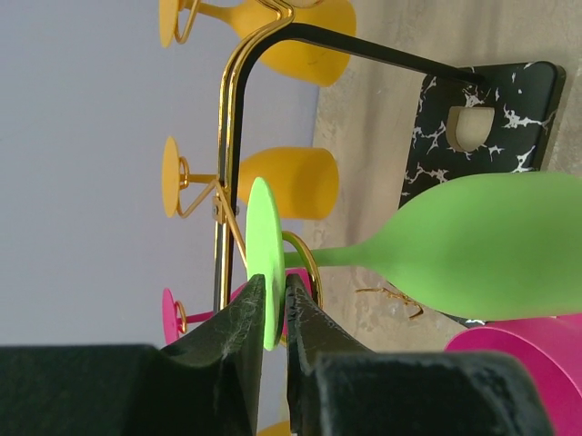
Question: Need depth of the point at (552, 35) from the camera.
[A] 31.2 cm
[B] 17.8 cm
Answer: [A] 31.2 cm

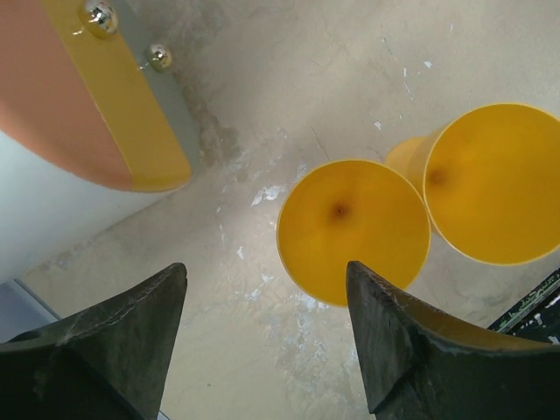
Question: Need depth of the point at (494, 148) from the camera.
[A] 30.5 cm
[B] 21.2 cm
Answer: [B] 21.2 cm

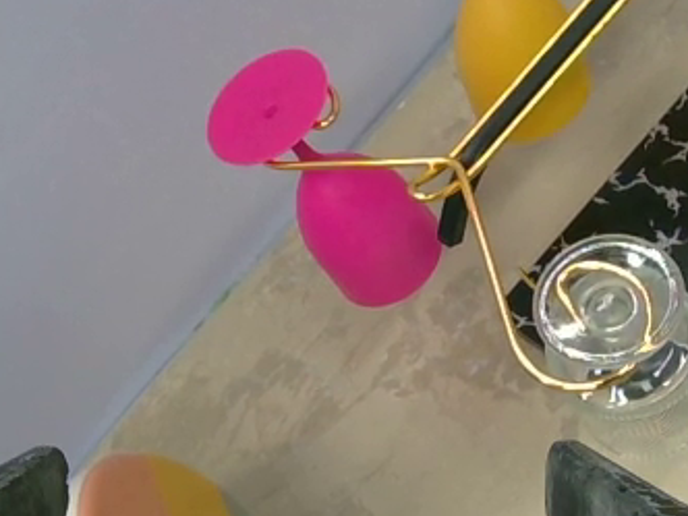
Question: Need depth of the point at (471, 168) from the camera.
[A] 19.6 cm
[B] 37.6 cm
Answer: [B] 37.6 cm

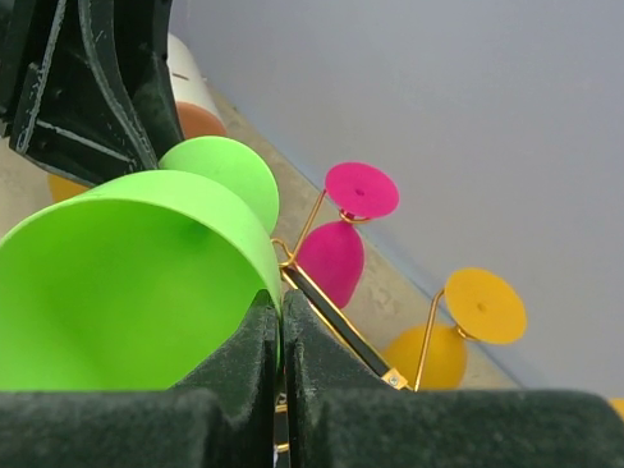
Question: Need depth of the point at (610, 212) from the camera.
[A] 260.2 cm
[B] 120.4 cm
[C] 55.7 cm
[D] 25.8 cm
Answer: [C] 55.7 cm

